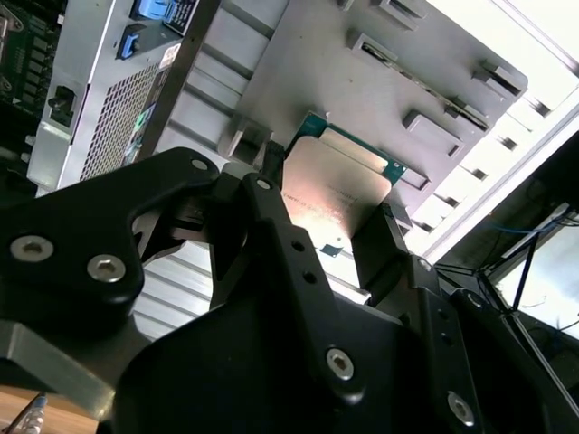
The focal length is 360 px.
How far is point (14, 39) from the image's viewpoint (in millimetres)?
292

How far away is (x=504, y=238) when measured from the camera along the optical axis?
1400mm

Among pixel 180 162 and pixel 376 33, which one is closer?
pixel 180 162

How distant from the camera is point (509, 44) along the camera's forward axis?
0.303 meters

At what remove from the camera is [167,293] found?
1.542 ft

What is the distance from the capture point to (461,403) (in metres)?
0.070

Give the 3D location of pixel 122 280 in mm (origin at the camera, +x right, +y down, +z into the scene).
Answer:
(-30, 12, 65)

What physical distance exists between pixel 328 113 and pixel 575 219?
1.267m

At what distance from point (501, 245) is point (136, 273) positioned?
63.21 inches

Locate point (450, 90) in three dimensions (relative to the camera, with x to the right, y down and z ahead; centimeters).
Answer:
(14.6, -11.2, 32.1)

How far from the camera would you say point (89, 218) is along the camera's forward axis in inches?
2.90

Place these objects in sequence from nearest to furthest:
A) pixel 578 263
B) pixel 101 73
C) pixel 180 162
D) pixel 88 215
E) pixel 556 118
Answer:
pixel 88 215
pixel 180 162
pixel 101 73
pixel 556 118
pixel 578 263

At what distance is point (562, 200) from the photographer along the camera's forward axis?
105.4 centimetres

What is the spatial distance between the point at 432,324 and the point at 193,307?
439mm

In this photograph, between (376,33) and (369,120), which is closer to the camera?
(376,33)

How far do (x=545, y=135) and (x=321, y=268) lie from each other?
371mm

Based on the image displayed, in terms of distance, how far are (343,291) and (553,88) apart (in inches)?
12.16

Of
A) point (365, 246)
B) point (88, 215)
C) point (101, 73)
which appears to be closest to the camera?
point (88, 215)

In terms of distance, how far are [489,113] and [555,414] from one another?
0.313 meters

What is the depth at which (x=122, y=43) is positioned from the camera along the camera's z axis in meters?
0.176

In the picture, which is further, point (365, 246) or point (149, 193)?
point (365, 246)

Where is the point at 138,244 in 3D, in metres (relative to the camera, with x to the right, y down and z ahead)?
(-0.039, 0.008, 0.092)

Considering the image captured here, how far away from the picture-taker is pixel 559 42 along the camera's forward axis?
0.993 feet
